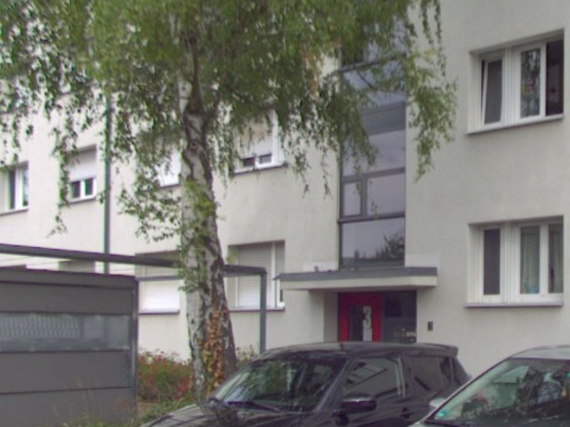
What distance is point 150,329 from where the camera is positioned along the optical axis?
19721 millimetres

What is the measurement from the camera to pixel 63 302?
12.8m

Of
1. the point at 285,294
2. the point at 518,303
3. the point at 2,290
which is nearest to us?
the point at 2,290

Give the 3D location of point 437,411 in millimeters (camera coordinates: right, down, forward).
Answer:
(1041, 1313, 5731)

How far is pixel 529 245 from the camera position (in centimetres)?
1347

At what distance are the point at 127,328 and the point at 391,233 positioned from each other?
634cm

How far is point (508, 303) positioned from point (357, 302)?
10.9 feet

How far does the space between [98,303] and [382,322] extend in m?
5.06

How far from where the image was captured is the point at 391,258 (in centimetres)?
1740

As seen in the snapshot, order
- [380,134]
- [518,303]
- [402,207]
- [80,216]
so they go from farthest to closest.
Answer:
[80,216] > [402,207] > [380,134] > [518,303]

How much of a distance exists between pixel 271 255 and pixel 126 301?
4594mm

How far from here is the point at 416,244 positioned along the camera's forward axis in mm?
14501

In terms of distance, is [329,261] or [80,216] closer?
[329,261]

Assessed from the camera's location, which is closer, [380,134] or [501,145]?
[501,145]

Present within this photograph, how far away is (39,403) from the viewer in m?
12.3

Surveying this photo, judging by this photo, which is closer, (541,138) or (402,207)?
(541,138)

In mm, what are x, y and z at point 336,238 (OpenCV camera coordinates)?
(961, 443, 15887)

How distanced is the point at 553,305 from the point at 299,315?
5.46 metres

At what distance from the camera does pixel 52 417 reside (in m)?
12.4

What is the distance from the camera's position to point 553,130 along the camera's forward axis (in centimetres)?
1279

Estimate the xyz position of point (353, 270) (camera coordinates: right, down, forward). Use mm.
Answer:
(1175, 953, 14644)

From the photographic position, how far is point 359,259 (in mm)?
16757

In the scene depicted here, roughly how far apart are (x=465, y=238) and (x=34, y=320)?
21.7 ft
